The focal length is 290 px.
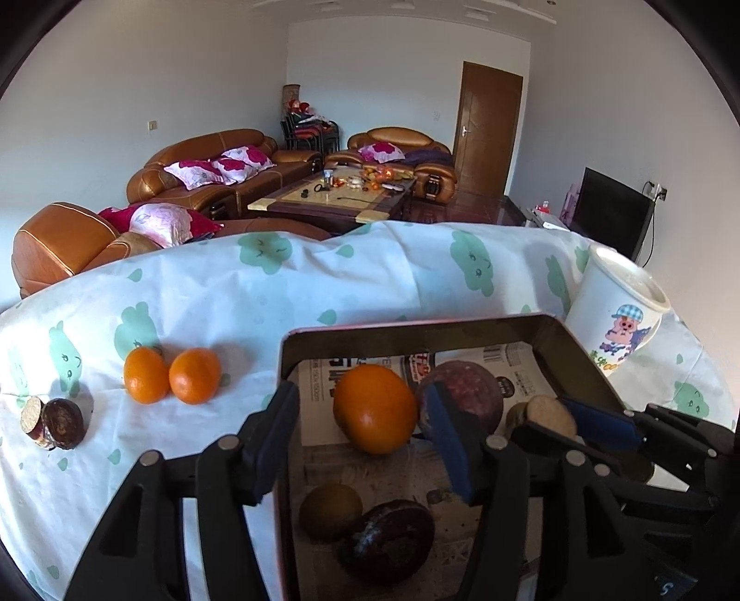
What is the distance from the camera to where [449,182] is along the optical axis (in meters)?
2.865

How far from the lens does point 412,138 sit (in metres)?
3.172

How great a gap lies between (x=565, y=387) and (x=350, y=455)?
0.167 metres

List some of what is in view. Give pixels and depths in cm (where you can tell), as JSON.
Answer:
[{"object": "whole purple fruit", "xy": [467, 395], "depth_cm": 12.6}, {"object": "dark metal tray", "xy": [416, 326], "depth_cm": 17.3}, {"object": "orange", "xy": [375, 409], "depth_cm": 12.7}, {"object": "cut dark fruit", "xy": [53, 423]}, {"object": "brownish fruit", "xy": [331, 511], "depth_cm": 10.3}]

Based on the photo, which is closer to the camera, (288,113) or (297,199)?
(297,199)

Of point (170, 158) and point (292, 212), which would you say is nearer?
point (292, 212)

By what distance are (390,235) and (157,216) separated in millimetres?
1192

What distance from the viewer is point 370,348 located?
0.592 feet

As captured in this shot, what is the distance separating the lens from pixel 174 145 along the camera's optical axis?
180.8 cm

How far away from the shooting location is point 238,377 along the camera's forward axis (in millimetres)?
182

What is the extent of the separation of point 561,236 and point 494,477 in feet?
1.197

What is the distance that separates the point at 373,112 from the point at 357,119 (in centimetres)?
26.3

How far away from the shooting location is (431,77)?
2853mm

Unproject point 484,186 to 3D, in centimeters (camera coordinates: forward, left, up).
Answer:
(370.7, -187.4, 198.7)

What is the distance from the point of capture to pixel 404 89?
3.048 metres

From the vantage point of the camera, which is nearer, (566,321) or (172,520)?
(172,520)

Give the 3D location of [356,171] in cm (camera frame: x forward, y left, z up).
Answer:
(211.3, 4.5, 119.1)

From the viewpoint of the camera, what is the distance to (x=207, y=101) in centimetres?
206.3
